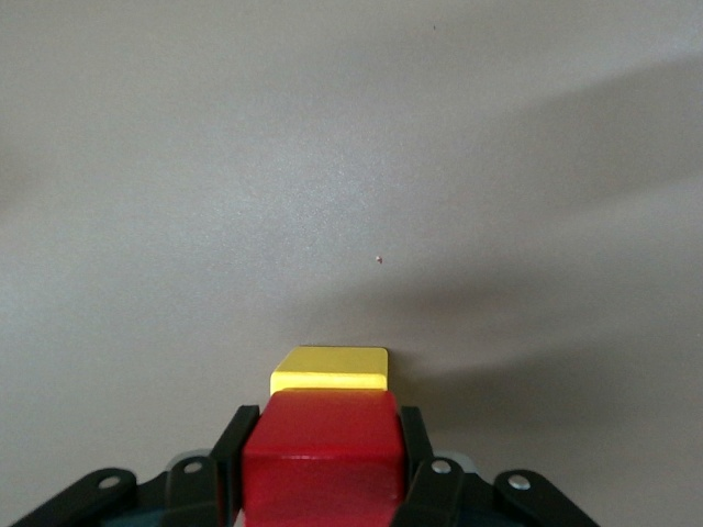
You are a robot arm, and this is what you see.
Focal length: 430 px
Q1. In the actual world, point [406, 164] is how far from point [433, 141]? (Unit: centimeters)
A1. My estimate is 1.7cm.

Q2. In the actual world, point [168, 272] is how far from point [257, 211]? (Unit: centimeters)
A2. My estimate is 5.8cm.

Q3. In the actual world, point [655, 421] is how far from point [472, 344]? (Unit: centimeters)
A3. My estimate is 9.9cm.

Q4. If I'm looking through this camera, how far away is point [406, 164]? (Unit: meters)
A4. Point [406, 164] sits about 0.209m away.

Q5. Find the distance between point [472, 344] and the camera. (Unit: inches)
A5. It's 8.4in away.

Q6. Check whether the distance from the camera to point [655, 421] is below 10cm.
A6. No

